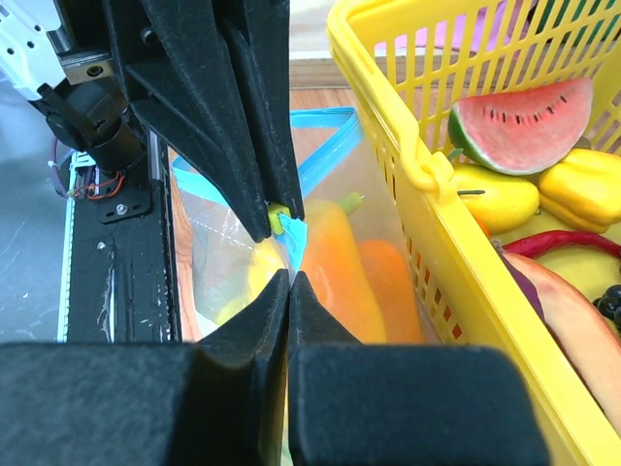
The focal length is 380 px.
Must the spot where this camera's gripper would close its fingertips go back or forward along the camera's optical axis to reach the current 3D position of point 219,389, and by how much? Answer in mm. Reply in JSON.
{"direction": "back", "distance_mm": 106}

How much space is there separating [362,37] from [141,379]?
271 mm

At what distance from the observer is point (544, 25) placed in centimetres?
30.6

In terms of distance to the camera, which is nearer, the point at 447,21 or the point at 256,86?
the point at 256,86

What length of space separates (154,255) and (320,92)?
1.044 feet

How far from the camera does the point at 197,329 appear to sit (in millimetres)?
404

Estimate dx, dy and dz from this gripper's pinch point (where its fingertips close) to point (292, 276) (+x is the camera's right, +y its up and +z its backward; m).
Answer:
(0.001, 0.003, 0.009)

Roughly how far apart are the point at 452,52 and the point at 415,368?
331mm

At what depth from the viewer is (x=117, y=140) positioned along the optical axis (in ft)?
1.518

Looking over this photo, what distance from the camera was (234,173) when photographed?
0.135 meters

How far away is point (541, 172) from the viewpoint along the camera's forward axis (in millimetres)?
366

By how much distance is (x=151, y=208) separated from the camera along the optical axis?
0.481 m

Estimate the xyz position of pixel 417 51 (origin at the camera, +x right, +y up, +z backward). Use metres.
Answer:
(0.084, 0.135, -0.284)

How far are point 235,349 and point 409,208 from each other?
0.216m

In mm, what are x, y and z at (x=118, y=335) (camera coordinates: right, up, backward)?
(-208, -115, -412)

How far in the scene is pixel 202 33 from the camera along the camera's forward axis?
0.104m

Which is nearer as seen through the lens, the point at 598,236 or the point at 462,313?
the point at 462,313

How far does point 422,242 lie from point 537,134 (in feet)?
0.600

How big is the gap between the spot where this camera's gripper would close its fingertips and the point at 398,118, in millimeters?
101

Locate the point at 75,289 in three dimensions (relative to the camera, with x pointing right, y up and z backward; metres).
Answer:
(-0.274, -0.070, -0.442)

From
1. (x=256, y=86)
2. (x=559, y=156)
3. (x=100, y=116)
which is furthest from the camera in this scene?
(x=100, y=116)

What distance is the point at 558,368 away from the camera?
139 mm

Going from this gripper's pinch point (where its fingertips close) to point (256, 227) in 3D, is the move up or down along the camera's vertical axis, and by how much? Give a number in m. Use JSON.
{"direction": "up", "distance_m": 0.021}

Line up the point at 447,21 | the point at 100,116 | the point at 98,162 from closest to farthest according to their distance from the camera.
the point at 447,21 < the point at 100,116 < the point at 98,162

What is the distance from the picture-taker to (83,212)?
0.492 m

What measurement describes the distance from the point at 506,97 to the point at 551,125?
5.4 centimetres

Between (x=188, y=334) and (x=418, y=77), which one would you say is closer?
(x=418, y=77)
